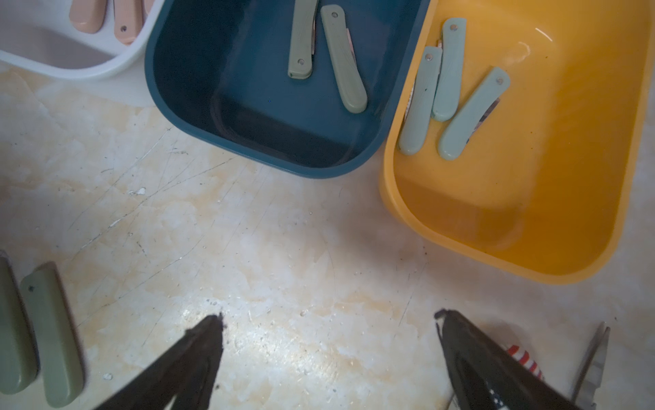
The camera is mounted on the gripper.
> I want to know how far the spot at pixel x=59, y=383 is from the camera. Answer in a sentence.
The spot at pixel x=59, y=383 sits about 17.5 centimeters away.
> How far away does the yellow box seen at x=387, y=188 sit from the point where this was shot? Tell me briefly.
Around 14.8 centimeters.
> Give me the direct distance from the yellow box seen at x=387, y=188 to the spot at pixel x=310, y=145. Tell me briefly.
9.2 centimeters or so.
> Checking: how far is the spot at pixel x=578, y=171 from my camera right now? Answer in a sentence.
The depth is 18.6 centimeters.
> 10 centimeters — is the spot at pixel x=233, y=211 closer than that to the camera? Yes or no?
No.
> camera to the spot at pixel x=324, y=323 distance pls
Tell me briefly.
Maybe 19.9 centimeters.
